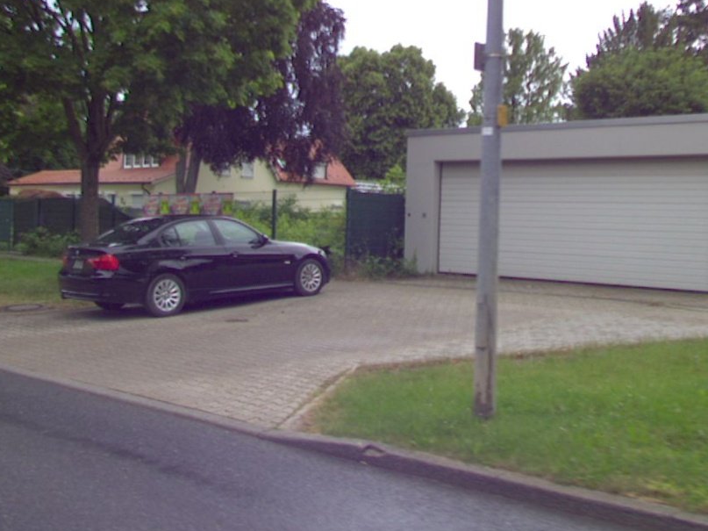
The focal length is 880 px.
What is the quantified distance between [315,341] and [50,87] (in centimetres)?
636

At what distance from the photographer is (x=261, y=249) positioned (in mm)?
13901

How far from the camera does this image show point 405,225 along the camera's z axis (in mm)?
19163

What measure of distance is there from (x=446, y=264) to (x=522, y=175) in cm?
255

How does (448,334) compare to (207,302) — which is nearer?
(448,334)

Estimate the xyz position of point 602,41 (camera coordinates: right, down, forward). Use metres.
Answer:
(15.04, -13.16, 51.89)

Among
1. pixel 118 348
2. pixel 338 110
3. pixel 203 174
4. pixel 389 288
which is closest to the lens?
pixel 118 348

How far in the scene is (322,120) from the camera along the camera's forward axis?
4491cm

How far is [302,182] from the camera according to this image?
4656cm

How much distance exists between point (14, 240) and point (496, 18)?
1087 inches

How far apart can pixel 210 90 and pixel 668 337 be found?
8317mm

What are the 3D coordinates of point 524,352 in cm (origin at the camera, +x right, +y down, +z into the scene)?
(174, 86, 897)

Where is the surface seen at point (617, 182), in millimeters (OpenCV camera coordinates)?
(4930, -1516, 16231)

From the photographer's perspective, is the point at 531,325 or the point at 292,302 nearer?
the point at 531,325

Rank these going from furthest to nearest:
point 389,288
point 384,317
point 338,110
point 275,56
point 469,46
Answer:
point 338,110 → point 389,288 → point 275,56 → point 384,317 → point 469,46

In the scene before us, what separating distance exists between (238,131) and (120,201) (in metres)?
11.4

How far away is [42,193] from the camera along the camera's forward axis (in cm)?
5942

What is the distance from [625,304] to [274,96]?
30.1 feet

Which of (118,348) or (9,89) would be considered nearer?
(118,348)

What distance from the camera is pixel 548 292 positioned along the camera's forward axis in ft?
53.4

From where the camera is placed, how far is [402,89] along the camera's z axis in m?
70.6

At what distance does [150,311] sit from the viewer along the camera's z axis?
41.0 ft

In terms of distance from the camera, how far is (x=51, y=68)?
13.7m
